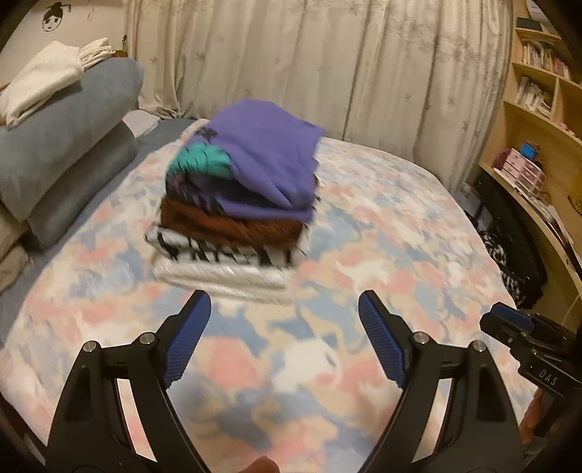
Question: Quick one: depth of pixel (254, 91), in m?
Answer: 1.190 metres

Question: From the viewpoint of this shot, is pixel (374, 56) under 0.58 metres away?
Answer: no

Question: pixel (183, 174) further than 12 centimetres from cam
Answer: yes

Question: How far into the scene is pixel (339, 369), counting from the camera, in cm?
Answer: 36.4 centimetres

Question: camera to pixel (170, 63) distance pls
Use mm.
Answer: 1015 millimetres

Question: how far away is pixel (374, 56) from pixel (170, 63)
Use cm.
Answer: 126.1 centimetres

